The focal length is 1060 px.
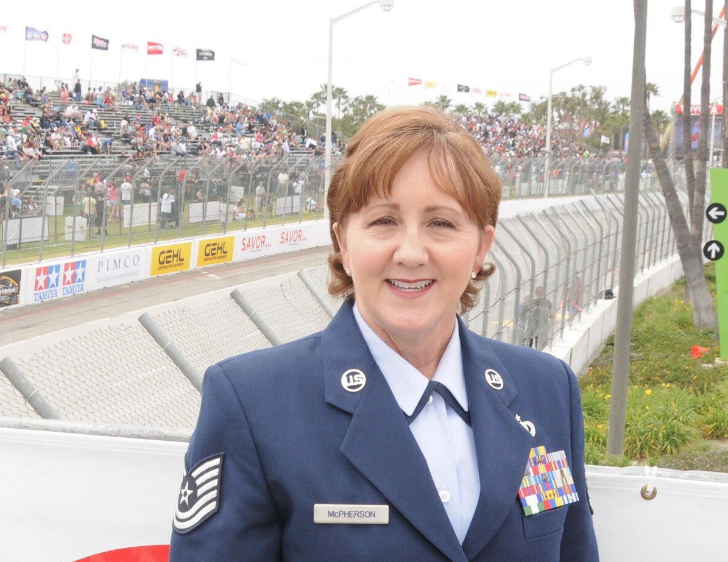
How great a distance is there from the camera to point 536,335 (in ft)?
45.9

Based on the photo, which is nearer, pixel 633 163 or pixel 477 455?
pixel 477 455

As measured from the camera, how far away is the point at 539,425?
2.02 meters

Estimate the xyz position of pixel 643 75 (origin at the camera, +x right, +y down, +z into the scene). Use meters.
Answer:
(3.71, -2.74, 14.00)

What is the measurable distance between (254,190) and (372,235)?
30851mm

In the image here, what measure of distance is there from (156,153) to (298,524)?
127 feet

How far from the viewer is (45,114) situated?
131 ft

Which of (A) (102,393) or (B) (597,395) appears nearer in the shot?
(A) (102,393)

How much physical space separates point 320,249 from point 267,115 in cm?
2296

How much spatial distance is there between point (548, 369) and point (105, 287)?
83.1ft

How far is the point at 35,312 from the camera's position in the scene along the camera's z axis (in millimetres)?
23279

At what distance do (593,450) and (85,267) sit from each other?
15517mm

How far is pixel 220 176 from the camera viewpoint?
101 feet

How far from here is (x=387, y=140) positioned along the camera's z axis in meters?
1.86

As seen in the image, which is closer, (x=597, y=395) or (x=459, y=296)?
(x=459, y=296)

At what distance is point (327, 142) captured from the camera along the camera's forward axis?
3725cm

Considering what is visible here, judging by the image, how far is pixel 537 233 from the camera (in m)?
16.1

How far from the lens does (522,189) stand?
4206cm

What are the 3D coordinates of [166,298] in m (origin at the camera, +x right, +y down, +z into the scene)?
(-4.57, 0.43, 25.17)

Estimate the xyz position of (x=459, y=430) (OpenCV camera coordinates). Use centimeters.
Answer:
(18, 28, 195)

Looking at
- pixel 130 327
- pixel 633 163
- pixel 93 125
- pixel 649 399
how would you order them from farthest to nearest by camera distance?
pixel 93 125
pixel 649 399
pixel 633 163
pixel 130 327

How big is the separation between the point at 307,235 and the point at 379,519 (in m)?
34.5

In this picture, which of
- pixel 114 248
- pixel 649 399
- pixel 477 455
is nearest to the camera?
pixel 477 455
